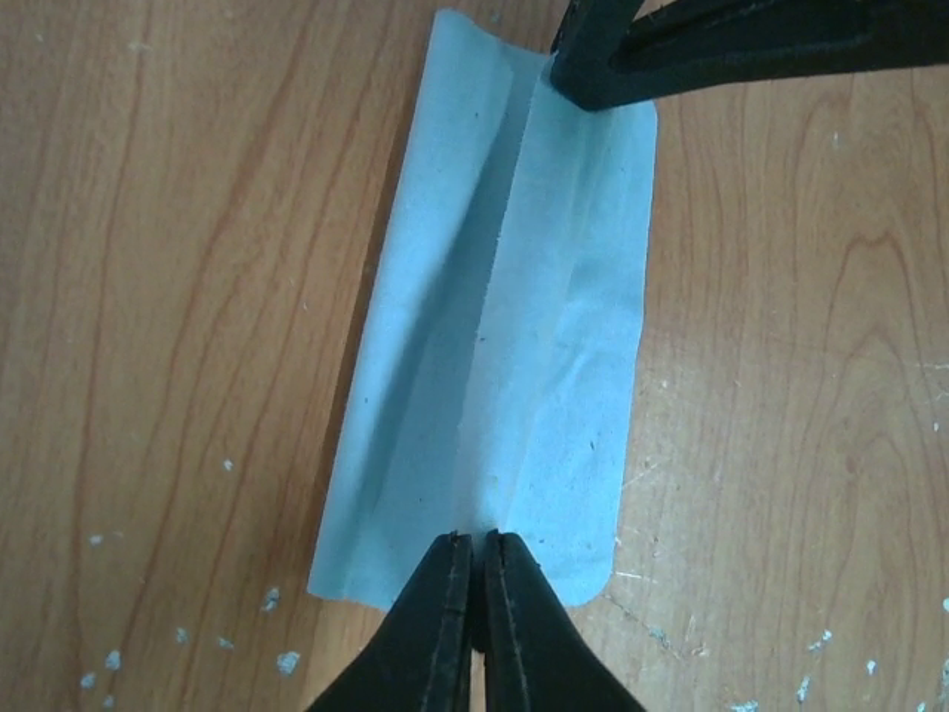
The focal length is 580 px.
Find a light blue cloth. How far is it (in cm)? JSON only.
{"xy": [485, 422], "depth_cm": 13.2}
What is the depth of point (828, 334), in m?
0.16
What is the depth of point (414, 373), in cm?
13.1
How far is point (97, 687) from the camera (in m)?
0.11
